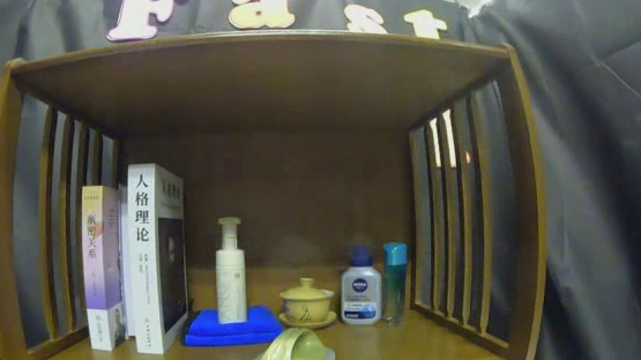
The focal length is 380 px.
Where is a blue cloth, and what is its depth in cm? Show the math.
Location: (253, 331)
Edges: (189, 329), (278, 323)
Span in pixels = √((278 - 189)² + (329 - 323)²) = 89 px
Actual span ≈ 12.3 cm
Depth = focal length × actual span / span in pixels = 380 × 12.3 / 89 = 52.5 cm
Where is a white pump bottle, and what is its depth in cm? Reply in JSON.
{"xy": [228, 256], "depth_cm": 55.1}
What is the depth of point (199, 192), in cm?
65.5
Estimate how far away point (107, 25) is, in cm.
113.0
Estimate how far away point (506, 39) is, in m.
1.16
